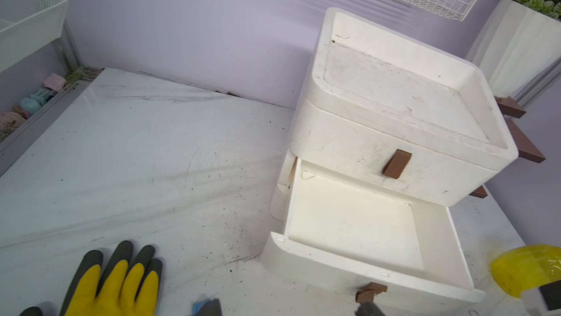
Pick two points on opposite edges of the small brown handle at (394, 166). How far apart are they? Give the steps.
Real size ≈ 3.5 cm
Endpoints: (388, 176), (404, 151)
Size in the image = sqrt((404 - 388)^2 + (176 - 151)^2) = 30 px
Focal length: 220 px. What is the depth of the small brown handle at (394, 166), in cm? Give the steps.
Distance = focal length * real size / size in the image = 220 * 3.5 / 30 = 25.7 cm
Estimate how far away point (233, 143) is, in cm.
51.0
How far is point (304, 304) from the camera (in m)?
0.35
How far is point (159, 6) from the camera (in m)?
0.48
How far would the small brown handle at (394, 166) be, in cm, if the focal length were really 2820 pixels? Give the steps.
Distance = focal length * real size / size in the image = 2820 * 3.5 / 30 = 329.0 cm
